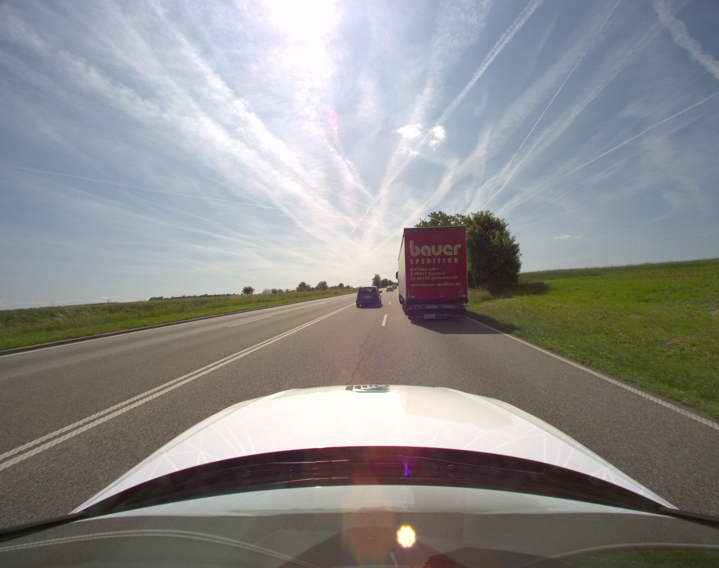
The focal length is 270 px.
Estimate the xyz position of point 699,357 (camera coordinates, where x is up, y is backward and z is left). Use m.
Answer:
(-1.39, -5.11, -6.57)

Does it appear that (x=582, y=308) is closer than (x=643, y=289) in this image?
Yes

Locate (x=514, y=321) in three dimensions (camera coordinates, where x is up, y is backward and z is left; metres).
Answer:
(-1.34, -9.67, -5.60)

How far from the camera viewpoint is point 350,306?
2032 cm

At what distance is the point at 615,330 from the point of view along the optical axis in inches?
294

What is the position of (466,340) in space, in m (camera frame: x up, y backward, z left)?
(-1.50, -7.26, -2.90)

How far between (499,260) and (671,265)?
28617mm

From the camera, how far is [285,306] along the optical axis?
76.0 feet

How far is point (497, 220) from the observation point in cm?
2158

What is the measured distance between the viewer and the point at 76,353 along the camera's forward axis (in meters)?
7.16

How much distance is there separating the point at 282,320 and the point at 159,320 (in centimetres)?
594

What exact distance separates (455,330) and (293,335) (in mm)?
5371

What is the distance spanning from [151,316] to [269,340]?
9.93 meters

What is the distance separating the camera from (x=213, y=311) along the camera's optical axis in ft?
57.3

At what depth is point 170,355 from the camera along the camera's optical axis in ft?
21.4

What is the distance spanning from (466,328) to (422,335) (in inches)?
82.6

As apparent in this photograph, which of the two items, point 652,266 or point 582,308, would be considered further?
point 652,266

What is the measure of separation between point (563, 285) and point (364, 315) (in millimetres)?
13361

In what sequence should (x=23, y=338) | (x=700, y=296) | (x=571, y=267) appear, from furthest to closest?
(x=571, y=267) → (x=700, y=296) → (x=23, y=338)

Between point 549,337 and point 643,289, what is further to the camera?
point 643,289

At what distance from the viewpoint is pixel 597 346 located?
5857 mm

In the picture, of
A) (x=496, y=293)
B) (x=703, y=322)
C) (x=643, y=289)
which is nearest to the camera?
(x=703, y=322)

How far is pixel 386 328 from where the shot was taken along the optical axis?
969cm
